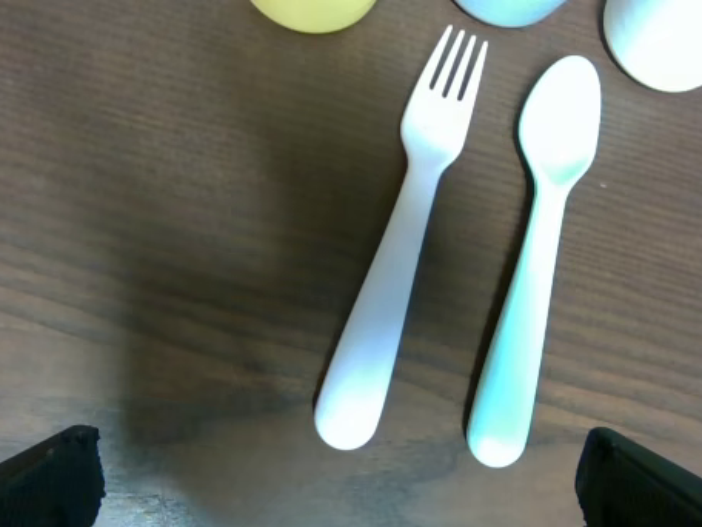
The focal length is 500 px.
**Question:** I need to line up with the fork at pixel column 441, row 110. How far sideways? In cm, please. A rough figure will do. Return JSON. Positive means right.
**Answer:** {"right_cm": 4}

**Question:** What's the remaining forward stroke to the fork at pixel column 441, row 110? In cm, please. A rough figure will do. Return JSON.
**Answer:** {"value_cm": 13}

